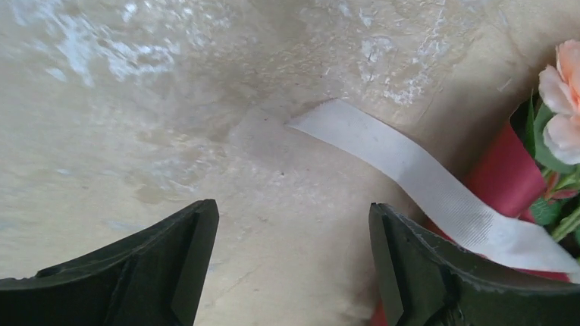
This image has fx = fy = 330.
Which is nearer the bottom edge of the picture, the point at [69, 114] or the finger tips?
the finger tips

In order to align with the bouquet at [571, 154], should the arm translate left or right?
right

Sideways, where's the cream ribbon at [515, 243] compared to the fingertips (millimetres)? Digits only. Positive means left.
-111

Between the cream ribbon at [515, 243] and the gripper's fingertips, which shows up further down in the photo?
the cream ribbon at [515, 243]

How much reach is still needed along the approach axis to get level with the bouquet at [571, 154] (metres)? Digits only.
0.032

